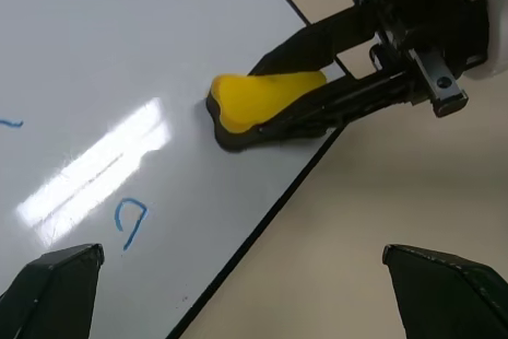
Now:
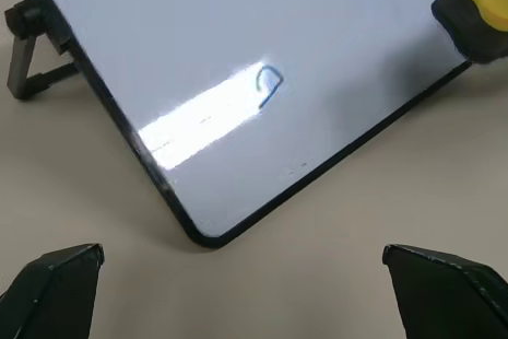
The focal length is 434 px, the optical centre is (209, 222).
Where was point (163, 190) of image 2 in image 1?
out of view
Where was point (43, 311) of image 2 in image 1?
on the gripper
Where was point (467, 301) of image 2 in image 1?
on the gripper
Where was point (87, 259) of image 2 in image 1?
on the gripper
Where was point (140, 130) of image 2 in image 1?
out of view
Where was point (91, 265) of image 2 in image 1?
on the gripper
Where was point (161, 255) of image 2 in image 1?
out of view
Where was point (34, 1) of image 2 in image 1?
out of view
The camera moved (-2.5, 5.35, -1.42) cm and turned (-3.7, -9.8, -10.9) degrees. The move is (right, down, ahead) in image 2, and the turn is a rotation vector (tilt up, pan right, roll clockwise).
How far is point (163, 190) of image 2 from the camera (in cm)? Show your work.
In image 1: out of view, so can't triangulate
Depth ~ 17.8 cm
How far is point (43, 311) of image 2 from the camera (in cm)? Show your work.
In image 1: it moves with the camera, so can't triangulate
Depth ~ 6.8 cm
